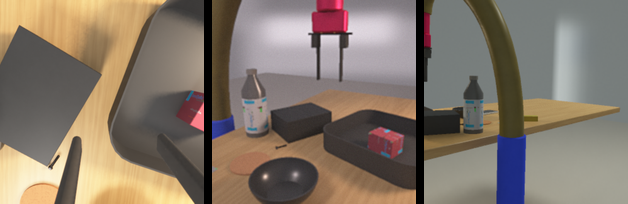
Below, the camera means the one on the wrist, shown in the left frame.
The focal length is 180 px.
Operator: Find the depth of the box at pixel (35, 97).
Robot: about 22.9 cm
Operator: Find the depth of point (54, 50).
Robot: about 21.9 cm
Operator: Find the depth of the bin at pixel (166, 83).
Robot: about 29.3 cm
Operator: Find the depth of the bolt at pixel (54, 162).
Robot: about 30.9 cm
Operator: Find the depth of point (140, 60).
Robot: about 28.5 cm
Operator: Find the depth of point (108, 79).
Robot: about 29.2 cm
